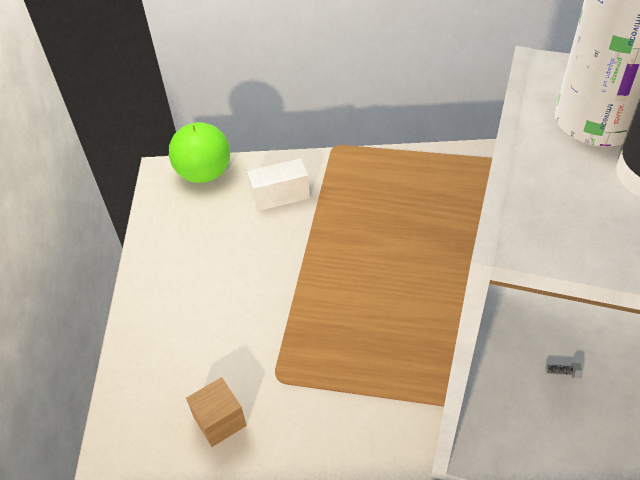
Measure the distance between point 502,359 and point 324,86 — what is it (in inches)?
26.06

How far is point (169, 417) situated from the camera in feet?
2.42

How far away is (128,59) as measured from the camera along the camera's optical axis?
251.9cm

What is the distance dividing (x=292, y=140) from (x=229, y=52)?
22.2 cm

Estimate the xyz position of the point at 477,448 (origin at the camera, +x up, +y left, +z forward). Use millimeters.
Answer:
(-205, -155, 684)

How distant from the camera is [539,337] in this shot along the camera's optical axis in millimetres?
764

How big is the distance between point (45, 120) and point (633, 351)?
750mm

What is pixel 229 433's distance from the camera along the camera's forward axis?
2.354 feet

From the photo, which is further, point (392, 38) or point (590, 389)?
point (392, 38)

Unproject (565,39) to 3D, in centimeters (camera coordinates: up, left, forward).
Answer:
(34.0, -41.7, 118.0)

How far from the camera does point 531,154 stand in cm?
49.4

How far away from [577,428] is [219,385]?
36.2 centimetres

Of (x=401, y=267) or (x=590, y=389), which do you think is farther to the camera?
(x=401, y=267)

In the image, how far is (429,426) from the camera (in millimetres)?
719

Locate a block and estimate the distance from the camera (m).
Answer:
(216, 411), 0.695 m

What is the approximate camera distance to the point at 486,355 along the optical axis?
75.2 cm

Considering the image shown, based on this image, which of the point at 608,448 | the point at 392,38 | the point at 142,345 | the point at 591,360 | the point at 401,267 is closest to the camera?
the point at 608,448

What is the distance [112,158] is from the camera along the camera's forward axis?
2167 mm
